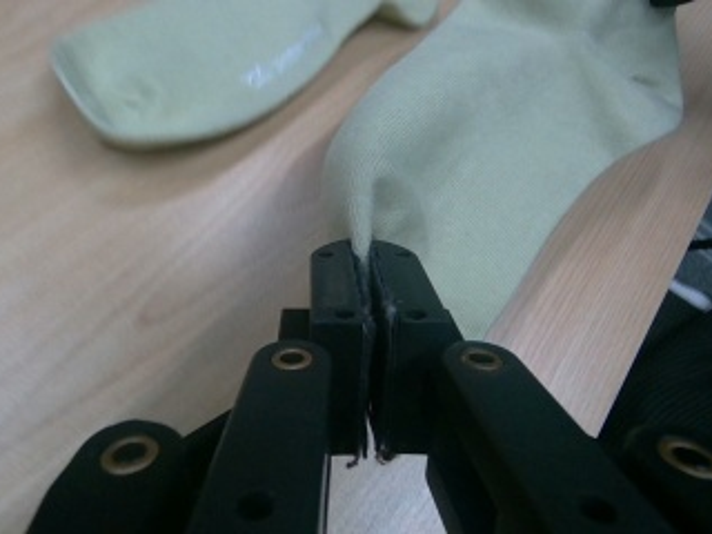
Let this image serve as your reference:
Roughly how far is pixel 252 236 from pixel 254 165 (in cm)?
3.0

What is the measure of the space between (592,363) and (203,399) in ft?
0.42

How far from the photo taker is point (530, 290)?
0.18 metres

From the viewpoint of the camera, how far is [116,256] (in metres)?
0.14

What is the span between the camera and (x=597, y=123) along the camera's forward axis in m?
0.18

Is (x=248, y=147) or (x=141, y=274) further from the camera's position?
(x=248, y=147)

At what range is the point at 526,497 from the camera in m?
0.05

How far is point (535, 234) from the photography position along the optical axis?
0.16m

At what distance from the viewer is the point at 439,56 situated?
5.90 inches

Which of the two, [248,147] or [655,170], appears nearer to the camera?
[248,147]

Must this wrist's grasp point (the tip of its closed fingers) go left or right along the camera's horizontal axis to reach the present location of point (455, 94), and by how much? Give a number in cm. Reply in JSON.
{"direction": "right", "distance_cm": 2.9}

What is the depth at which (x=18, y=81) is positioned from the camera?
0.16 metres

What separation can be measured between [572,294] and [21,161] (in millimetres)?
197

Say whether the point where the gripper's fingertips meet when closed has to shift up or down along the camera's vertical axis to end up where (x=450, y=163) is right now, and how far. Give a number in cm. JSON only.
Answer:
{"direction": "up", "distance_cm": 3.9}

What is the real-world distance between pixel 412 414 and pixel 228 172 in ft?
0.39

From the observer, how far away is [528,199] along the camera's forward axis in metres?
0.16

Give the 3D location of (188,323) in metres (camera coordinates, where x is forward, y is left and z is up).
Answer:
(0.140, 0.050, -0.017)

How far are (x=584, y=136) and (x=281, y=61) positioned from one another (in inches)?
4.75

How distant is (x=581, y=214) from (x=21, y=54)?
22.6 cm

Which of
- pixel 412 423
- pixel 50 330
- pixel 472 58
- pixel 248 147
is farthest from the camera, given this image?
pixel 248 147

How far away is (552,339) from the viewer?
0.17 metres

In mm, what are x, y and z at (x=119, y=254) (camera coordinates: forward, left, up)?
(143, 73, 4)

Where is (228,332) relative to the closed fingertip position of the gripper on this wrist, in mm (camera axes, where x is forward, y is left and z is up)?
(28, 38, -12)

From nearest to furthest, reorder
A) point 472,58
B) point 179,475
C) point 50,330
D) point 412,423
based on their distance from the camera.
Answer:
1. point 179,475
2. point 412,423
3. point 50,330
4. point 472,58

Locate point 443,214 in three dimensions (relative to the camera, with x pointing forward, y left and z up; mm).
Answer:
(147, -26, 16)

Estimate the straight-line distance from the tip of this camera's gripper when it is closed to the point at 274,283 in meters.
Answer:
0.05

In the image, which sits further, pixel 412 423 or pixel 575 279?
pixel 575 279
